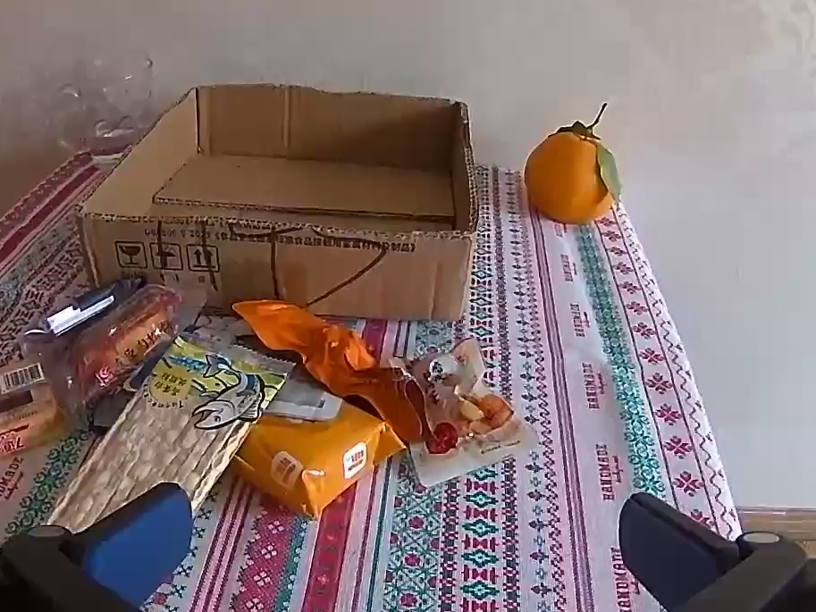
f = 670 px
Operator: If this photo were flipped upside down, would the orange fruit seen at (574,179) appear above the crumpled orange wrapper?
Robot: No.
Operator: Loading items starting from the right side of the image, is the orange fruit seen at (574,179) loaded after or before the orange pouch?
Robot: Before.
Operator: Would it be a mistake to say the orange fruit seen at (574,179) is farther from the camera than the orange pouch?
Robot: No.
Operator: If the arm drove the camera straight at either of the orange pouch or the orange fruit seen at (574,179) at the same speed, which would leave more time to stop before impact?
Robot: The orange fruit.
Operator: To swap the places of the crumpled orange wrapper and the orange fruit seen at (574,179), which way in the image must the orange fruit seen at (574,179) move, right or left?
Robot: Left.
